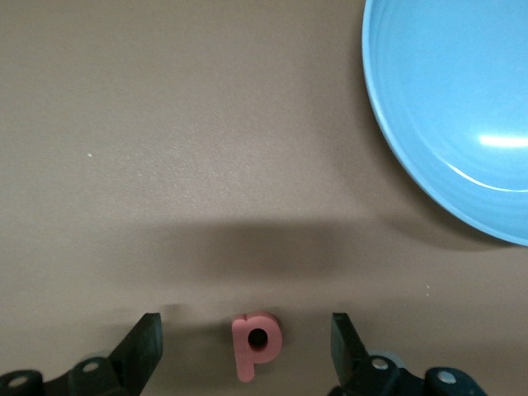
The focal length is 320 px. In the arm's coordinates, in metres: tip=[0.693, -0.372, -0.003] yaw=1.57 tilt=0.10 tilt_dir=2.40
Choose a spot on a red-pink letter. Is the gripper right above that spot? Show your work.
Red-pink letter: at (255, 343)
Going straight down, the gripper lands at: (246, 322)
Offset right in the picture ≈ 0.004 m
Offset up in the picture ≈ -0.012 m
Picture right, in the arm's axes = (cos(yaw), sin(yaw)) = (cos(1.57), sin(1.57)) = (0.001, 1.000)
Picture up, in the arm's axes = (-sin(yaw), cos(yaw)) = (-1.000, 0.001)
Move = offset right × picture right + offset up × picture up = 0.004 × (0.001, 1.000) + (-0.012) × (-1.000, 0.001) = (0.012, 0.004) m
Target = tip + move = (0.693, -0.372) + (0.012, 0.004) = (0.705, -0.368) m
Length of the move = √(0.012² + 0.004²) = 0.013 m
Lined up (within 0.02 m)? 0.013 < 0.02, so yes
